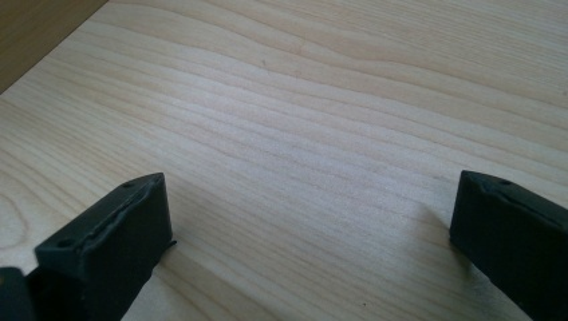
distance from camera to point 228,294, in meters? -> That's 0.087 meters.
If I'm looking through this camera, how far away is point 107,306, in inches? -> Close to 2.3 inches.
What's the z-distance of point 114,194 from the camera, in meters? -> Point 114,194 sits about 0.068 meters away.
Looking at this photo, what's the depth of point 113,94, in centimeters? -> Looks like 12.3 centimeters.
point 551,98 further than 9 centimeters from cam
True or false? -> true
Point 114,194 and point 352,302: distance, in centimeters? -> It comes to 7.2 centimeters.
